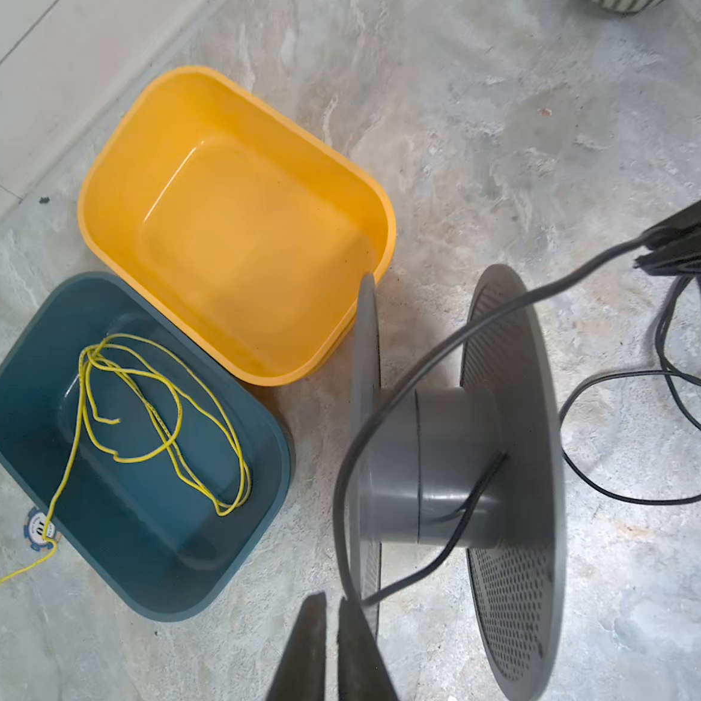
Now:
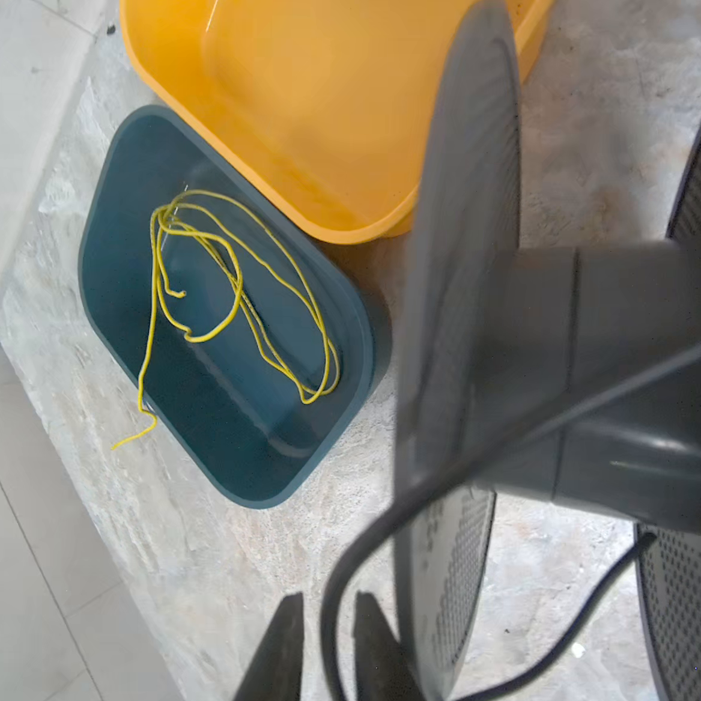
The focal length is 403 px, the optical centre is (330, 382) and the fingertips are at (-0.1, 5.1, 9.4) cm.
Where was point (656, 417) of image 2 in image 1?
[465, 483]
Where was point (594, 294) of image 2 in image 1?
[425, 422]
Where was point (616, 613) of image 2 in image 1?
[472, 660]
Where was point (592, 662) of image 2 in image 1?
out of view
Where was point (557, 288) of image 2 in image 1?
[408, 411]
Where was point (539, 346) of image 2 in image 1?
[402, 444]
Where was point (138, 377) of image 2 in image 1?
[50, 499]
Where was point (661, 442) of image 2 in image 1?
[469, 497]
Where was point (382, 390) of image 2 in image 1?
[288, 499]
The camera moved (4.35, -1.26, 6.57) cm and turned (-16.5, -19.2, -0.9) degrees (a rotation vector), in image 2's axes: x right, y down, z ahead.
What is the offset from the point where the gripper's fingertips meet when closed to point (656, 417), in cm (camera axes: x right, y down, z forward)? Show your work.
Match in image 1: (465, 483)
Lens distortion: small, but non-square pixels can throw off triangulation
Depth ≈ 9.6 cm
Right of the camera = (x - centre x) * depth / focal length = (656 - 330) * 9.6 / 403 = 7.8 cm
Down from the camera = (y - centre y) * depth / focal length = (417 - 382) * 9.6 / 403 = 0.8 cm
From the fingertips = (right, down, depth) - fingertips = (7.8, 0.8, 9.6) - (-0.1, 5.1, 9.4) = (7.9, -4.3, 0.2) cm
Between the fingers? no
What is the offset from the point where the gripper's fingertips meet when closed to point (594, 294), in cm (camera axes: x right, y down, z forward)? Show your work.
Match in image 1: (425, 422)
Lens distortion: small, but non-square pixels can throw off triangulation
Depth ≈ 10.2 cm
Right of the camera = (x - centre x) * depth / focal length = (594 - 330) * 10.2 / 403 = 6.7 cm
Down from the camera = (y - centre y) * depth / focal length = (294 - 382) * 10.2 / 403 = -2.2 cm
From the fingertips = (right, down, depth) - fingertips = (6.7, -2.2, 10.2) - (-0.1, 5.1, 9.4) = (6.8, -7.3, 0.8) cm
Between the fingers? no
